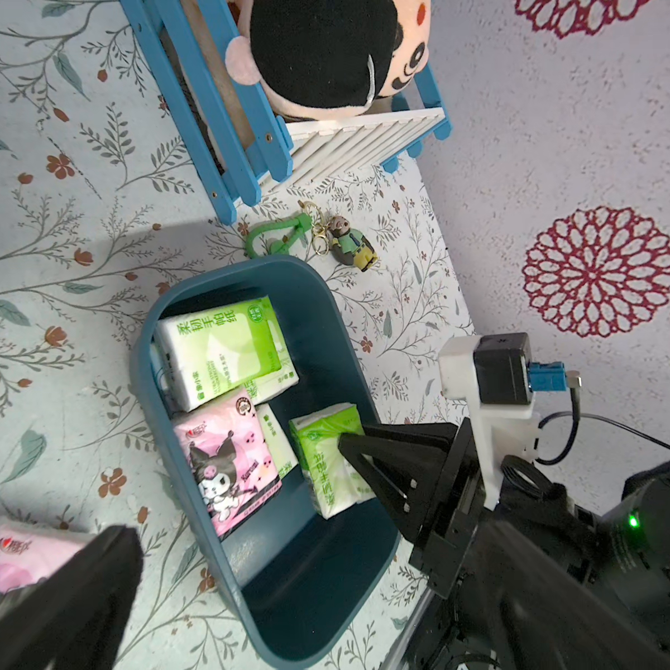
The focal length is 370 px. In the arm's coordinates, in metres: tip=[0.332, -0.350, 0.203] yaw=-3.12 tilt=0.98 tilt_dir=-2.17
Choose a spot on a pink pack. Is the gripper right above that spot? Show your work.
Pink pack: at (219, 434)
Spot straight below the gripper: (112, 484)
Gap right in the image ≈ 0.043 m
Gap up in the image ≈ 0.029 m
Image right, in the arm's axes = (cos(yaw), sin(yaw)) = (cos(-3.12), sin(-3.12)) = (-1.000, -0.022)
Image up, in the arm's axes = (-sin(yaw), cos(yaw)) = (0.022, -1.000)
Move = gap right × image right + gap up × image up = 0.043 × (-1.000, -0.022) + 0.029 × (0.022, -1.000) = (-0.042, -0.030) m
New position = tip + move = (0.332, -0.350) + (-0.042, -0.030) = (0.290, -0.380) m
Length of the move = √((-0.042)² + (-0.030)²) = 0.052 m
Lined up (within 0.02 m)? 0.052 ≥ 0.02, so no
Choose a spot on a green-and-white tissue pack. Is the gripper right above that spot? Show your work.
Green-and-white tissue pack: at (338, 484)
Spot straight below the gripper: (112, 484)
Gap right in the image ≈ 0.141 m
Gap up in the image ≈ -0.006 m
Image right, in the arm's axes = (cos(yaw), sin(yaw)) = (cos(-3.12), sin(-3.12)) = (-1.000, -0.022)
Image up, in the arm's axes = (-sin(yaw), cos(yaw)) = (0.022, -1.000)
Move = gap right × image right + gap up × image up = 0.141 × (-1.000, -0.022) + (-0.006) × (0.022, -1.000) = (-0.141, 0.003) m
New position = tip + move = (0.332, -0.350) + (-0.141, 0.003) = (0.191, -0.347) m
Length of the move = √((-0.141)² + 0.003²) = 0.141 m
Lined up (within 0.02 m)? 0.141 ≥ 0.02, so no
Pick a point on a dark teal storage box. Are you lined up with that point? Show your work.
Dark teal storage box: at (297, 568)
Spot straight below the gripper: (112, 484)
Gap right in the image ≈ 0.144 m
Gap up in the image ≈ -0.070 m
Image right, in the arm's axes = (cos(yaw), sin(yaw)) = (cos(-3.12), sin(-3.12)) = (-1.000, -0.022)
Image up, in the arm's axes = (-sin(yaw), cos(yaw)) = (0.022, -1.000)
Move = gap right × image right + gap up × image up = 0.144 × (-1.000, -0.022) + (-0.070) × (0.022, -1.000) = (-0.146, 0.067) m
New position = tip + move = (0.332, -0.350) + (-0.146, 0.067) = (0.186, -0.283) m
Length of the move = √((-0.146)² + 0.067²) = 0.161 m
Lined up (within 0.02 m)? 0.161 ≥ 0.02, so no
